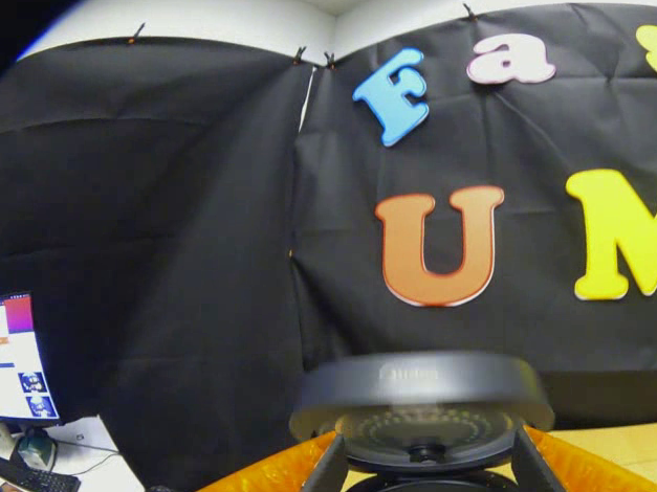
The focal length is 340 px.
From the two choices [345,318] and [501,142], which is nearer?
[501,142]

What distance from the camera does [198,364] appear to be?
777mm

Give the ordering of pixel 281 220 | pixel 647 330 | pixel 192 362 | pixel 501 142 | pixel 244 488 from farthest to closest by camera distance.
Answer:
pixel 281 220
pixel 192 362
pixel 501 142
pixel 647 330
pixel 244 488

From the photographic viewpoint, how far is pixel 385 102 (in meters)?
0.848

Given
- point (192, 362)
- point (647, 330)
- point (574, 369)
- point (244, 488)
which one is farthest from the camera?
point (192, 362)

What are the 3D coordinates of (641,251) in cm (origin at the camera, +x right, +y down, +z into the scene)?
(54.1, -1.6, 39.4)

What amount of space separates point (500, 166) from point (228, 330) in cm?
79.0

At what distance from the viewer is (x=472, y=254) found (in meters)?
0.637

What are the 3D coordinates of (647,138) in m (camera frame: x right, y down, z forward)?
(0.561, -0.281, 0.385)

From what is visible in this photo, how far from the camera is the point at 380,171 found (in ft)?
2.750

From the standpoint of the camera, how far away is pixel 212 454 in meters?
0.715

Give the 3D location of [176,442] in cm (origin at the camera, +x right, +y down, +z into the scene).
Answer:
(-47.2, 54.9, 69.4)

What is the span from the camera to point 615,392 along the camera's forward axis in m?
0.400

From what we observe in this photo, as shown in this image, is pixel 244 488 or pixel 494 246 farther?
pixel 494 246

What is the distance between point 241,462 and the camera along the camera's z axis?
736 mm

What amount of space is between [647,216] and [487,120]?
42.2 cm

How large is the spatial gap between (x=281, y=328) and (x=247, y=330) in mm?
95

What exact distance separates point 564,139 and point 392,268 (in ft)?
1.645

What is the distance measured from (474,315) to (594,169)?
0.424 m

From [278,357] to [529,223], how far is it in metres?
0.731

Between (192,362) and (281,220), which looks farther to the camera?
(281,220)

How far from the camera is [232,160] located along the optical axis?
91.3 cm

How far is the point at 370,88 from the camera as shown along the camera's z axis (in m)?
0.892
